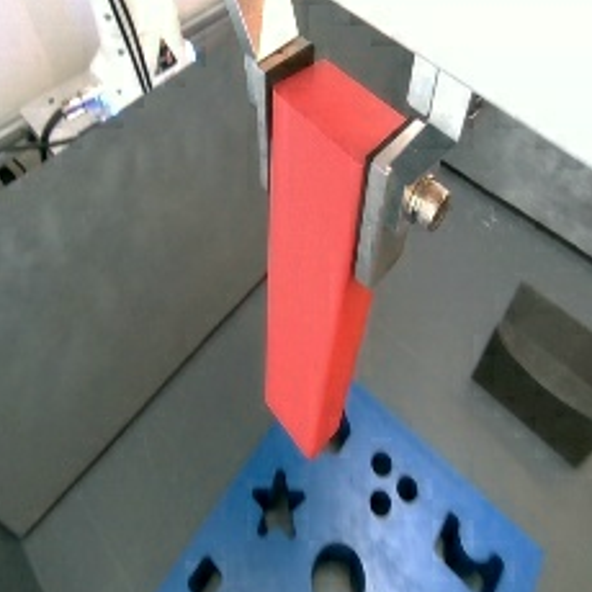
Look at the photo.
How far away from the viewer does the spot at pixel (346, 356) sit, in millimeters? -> approximately 184 millimeters
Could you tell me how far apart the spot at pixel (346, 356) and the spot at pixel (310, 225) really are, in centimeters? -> approximately 6.0 centimeters
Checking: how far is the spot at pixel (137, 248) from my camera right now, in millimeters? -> approximately 432 millimeters
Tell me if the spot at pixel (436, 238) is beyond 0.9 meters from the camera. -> nope
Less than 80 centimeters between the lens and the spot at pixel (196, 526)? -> yep
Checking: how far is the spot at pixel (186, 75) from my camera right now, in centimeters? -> approximately 45.5 centimeters
